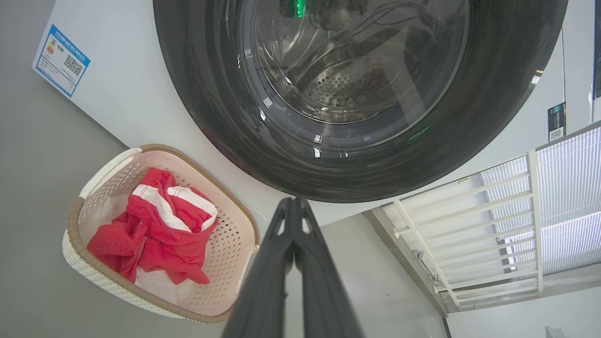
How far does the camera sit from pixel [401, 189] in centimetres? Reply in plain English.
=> The z-distance from the camera to pixel [401, 189] is 39.9 cm.
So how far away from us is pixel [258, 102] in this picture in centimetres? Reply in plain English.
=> Pixel [258, 102] sits 39.4 cm from the camera.
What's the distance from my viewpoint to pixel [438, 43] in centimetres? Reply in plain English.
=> Along the camera's viewing axis, pixel [438, 43] is 30.9 cm out.
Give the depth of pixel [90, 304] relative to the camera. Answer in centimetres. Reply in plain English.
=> From the lens, pixel [90, 304] is about 34.5 cm away.
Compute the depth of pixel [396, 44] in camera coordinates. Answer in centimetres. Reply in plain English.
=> From the lens, pixel [396, 44] is about 33.1 cm away.
